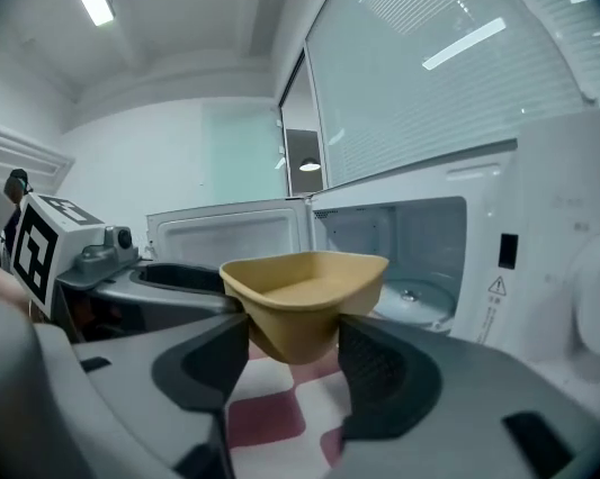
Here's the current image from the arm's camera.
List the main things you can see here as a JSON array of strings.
["yellow bowl", "gripper jaws", "open microwave", "turntable", "checked cloth", "black and white marker cube", "ceiling light", "glass panel"]
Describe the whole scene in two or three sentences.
A dark grey gripper holds a yellowish container above a red and white checked surface. Behind it, a white microwave stands with its door open, showing the turntable inside. The room has white walls, glass panels and a bright ceiling light.
From where the camera is, is the spot at column 223, row 179 the more distant one compared to the container at column 304, row 291?
Yes.
What's the depth to the spot at column 427, row 127? A rough figure will do.
Roughly 38 cm.
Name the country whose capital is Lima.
Peru
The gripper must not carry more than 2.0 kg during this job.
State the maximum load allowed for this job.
2.0 kg
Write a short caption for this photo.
Gripper holding a yellow bowl near an open microwave
